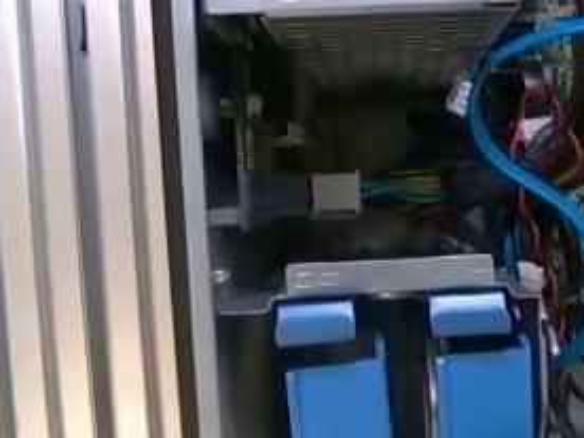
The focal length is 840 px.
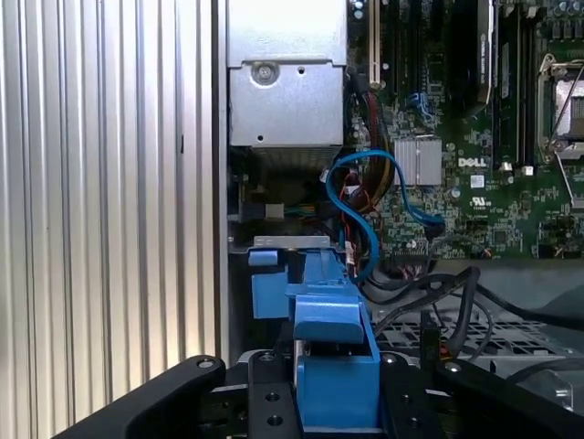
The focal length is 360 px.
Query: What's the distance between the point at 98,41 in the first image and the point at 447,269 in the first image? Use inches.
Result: About 8.5 inches, straight-line.
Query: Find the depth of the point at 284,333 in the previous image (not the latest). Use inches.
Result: Roughly 6.9 inches.
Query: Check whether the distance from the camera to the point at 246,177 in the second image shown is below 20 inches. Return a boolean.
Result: True
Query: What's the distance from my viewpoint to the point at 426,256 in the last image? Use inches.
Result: The camera is 13.4 inches from the point at 426,256 in the last image.
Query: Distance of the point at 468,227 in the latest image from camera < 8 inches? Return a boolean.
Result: False
